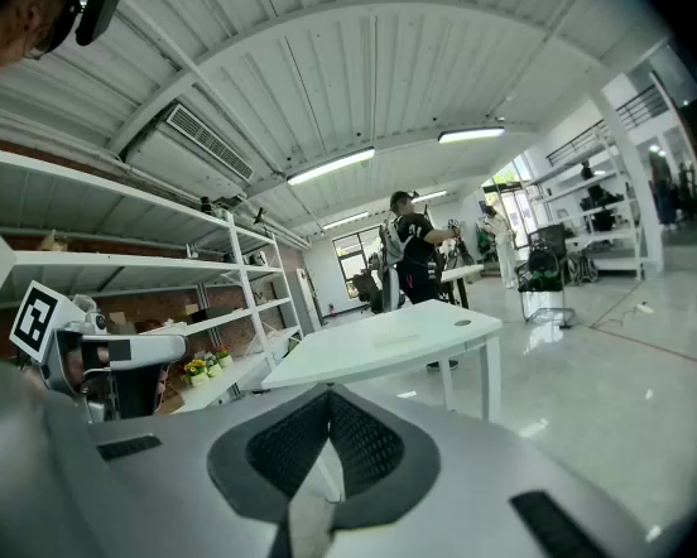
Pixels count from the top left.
Estimate the camera's range to the spot at (x=400, y=331).
A: 0.745 m B: 1.320 m
Answer: A: 0.745 m
Measure how much further back the spot at (x=306, y=215) is relative to the spot at (x=183, y=210).
A: 13.724 m B: 3.486 m C: 1.757 m D: 6.917 m
Answer: B: 3.486 m
Compare the depth of the spot at (x=418, y=314) and the spot at (x=241, y=322); which is closer to the camera?
A: the spot at (x=418, y=314) B: the spot at (x=241, y=322)
Answer: A: the spot at (x=418, y=314)
